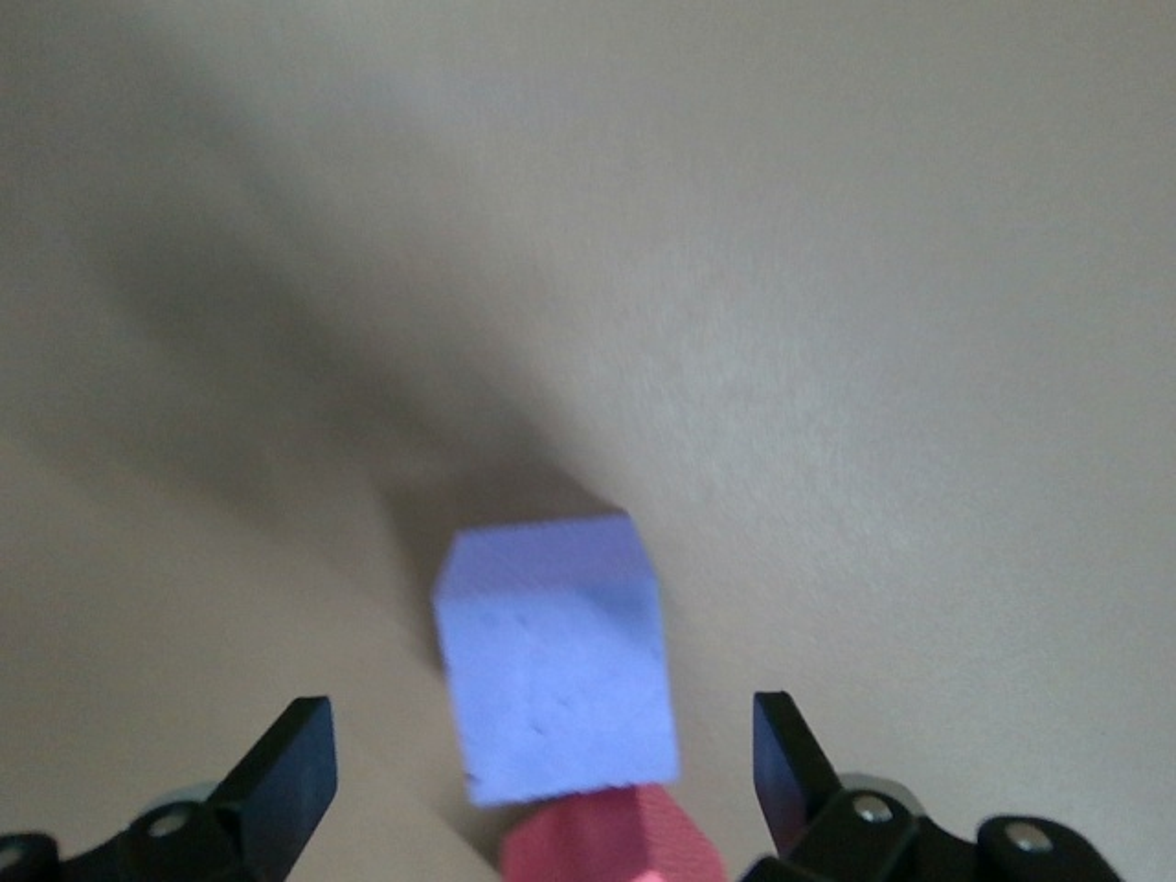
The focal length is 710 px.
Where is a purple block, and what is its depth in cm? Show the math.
Location: (548, 616)
Edge pixels: (449, 671), (663, 645)
Apparent size = sqrt((663 - 449)^2 + (671 - 645)^2) = 216 px
Actual size: about 5.6 cm
Distance from the camera = focal length * actual size / apparent size = 710 * 5.6 / 216 = 18.4 cm
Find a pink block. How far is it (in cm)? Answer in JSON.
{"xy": [631, 835], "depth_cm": 22.5}
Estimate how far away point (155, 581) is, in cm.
23.8
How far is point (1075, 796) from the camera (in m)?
0.28
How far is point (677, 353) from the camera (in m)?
0.24
